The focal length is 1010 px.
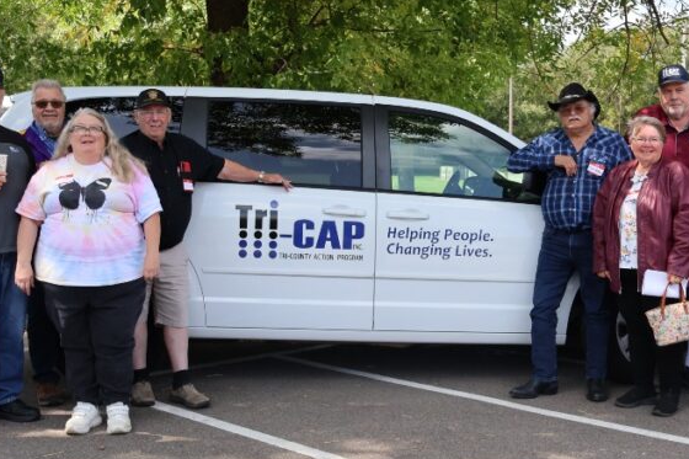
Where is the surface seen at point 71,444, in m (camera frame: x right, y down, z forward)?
(-1.37, 1.08, 5.12)

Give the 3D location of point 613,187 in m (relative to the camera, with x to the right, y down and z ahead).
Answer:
(1.55, -0.24, 5.82)

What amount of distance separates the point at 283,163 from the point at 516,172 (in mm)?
1453

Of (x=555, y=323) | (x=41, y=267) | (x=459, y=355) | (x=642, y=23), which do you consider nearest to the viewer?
(x=41, y=267)

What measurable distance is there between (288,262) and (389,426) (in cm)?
127

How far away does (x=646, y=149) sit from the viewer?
18.7 feet

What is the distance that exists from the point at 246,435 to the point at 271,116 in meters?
2.11

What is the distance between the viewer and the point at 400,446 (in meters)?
5.14

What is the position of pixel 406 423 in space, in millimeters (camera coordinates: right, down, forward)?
(342, 1066, 5566)

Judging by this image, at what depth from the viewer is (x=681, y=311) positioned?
5557 mm

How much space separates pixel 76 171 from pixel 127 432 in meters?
1.38

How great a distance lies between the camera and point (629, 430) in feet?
18.0

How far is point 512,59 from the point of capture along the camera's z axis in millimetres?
10827

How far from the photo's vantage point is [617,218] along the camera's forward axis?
19.0ft

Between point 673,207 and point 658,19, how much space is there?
473 cm

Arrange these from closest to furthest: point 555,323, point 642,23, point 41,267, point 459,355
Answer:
point 41,267, point 555,323, point 459,355, point 642,23

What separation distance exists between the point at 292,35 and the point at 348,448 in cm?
553

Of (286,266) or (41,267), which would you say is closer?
(41,267)

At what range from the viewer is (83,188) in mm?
5157

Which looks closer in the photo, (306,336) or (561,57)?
(306,336)

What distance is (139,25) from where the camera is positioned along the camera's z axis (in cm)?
864

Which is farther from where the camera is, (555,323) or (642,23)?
(642,23)

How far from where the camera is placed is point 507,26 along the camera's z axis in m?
10.1
